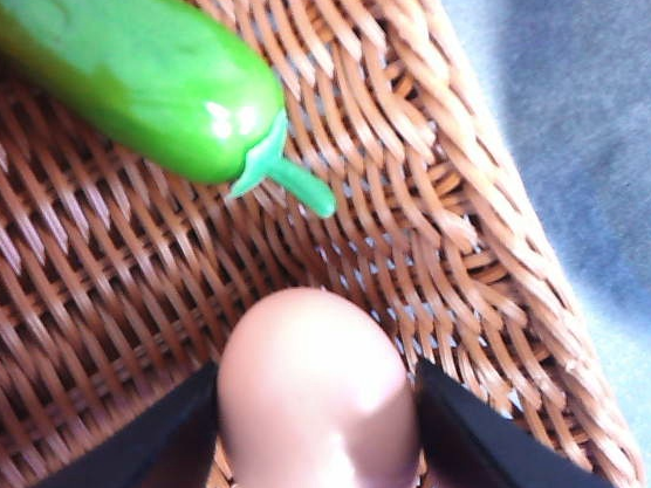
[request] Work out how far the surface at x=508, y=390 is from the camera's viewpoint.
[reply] Roughly 0.126 metres.
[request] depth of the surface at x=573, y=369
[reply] Roughly 0.115 metres.
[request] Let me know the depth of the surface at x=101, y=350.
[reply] Roughly 0.127 metres.
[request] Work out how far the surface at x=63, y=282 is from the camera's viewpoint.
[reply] Roughly 0.124 metres.
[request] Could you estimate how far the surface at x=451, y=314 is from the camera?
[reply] Roughly 0.126 metres.
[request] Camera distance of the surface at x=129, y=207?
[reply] Roughly 0.131 metres.
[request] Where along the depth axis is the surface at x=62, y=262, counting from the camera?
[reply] Roughly 0.124 metres.
